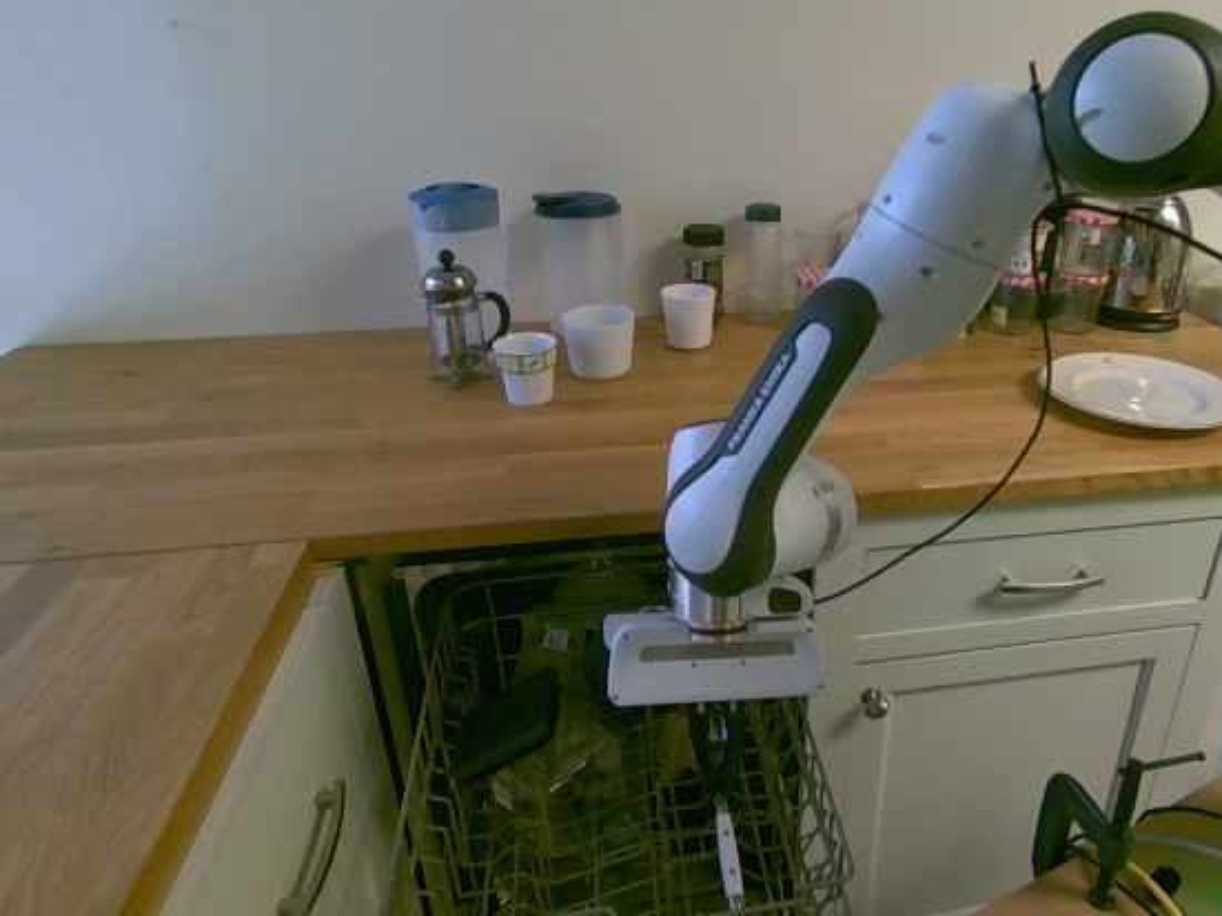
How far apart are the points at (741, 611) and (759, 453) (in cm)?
20.0
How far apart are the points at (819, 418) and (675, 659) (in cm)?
29.8
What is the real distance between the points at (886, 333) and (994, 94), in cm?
17.9
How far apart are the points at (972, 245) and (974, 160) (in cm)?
5.6
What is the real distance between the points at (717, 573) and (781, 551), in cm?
5.3
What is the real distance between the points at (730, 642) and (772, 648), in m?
0.040
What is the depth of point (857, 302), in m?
0.623
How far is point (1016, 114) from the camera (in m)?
0.600
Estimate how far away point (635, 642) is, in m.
0.801
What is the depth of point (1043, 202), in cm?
61.7
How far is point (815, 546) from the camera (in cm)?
71.3
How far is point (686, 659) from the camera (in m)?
0.806
